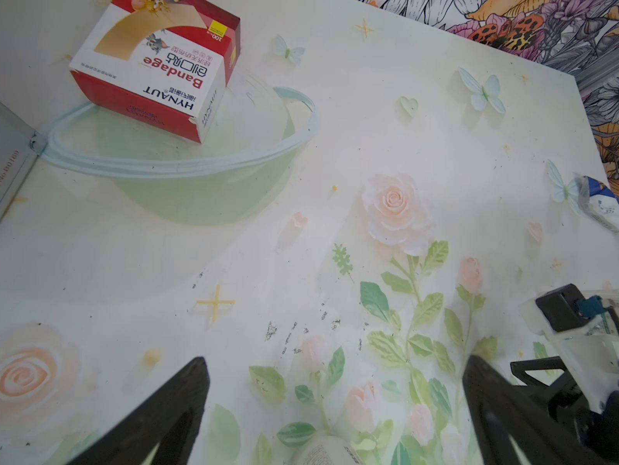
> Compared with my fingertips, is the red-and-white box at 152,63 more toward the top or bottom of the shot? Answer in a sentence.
The red-and-white box at 152,63 is nearer the top of the shot than the fingertips.
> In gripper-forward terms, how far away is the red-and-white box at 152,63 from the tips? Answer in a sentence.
Along the gripper's pointing direction, the red-and-white box at 152,63 lies ahead of the fingertips by 21.9 centimetres.
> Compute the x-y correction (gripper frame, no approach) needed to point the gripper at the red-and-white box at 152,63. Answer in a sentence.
The alignment correction needed for the red-and-white box at 152,63 in the end effector's frame is 17.5 centimetres left and 10.4 centimetres up.
